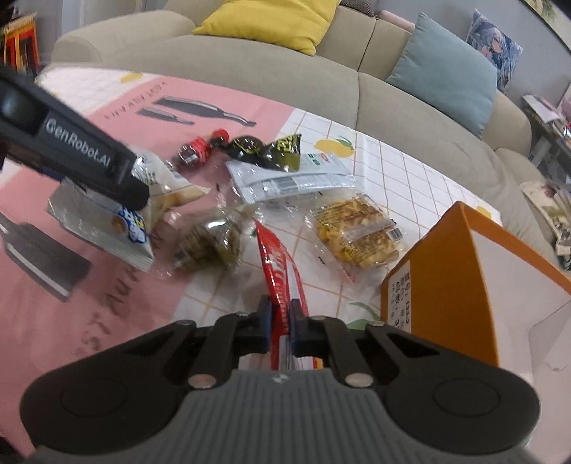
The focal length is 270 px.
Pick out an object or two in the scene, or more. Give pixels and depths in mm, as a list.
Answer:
- thin red snack packet (277, 264): 145 mm
- orange box (435, 286): 158 mm

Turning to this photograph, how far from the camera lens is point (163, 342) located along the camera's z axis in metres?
0.074

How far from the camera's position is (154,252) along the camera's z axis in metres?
0.207

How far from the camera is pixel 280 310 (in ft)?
0.407

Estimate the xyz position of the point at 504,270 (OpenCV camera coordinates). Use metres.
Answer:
(0.212, 0.028, 0.189)

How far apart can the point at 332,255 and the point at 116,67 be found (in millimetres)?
669

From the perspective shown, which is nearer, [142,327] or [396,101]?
[142,327]

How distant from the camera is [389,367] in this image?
63 millimetres

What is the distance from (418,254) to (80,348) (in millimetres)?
268

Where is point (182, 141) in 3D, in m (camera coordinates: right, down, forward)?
(-0.128, -0.128, 0.309)

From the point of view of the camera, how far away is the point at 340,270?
24.3 centimetres

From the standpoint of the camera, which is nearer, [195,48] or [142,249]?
[142,249]

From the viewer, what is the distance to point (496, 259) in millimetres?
183

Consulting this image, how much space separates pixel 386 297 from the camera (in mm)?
226

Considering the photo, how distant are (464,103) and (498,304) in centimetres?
97.6

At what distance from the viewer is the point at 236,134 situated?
346 mm

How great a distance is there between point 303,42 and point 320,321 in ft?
3.067

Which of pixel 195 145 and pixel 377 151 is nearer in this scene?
pixel 195 145
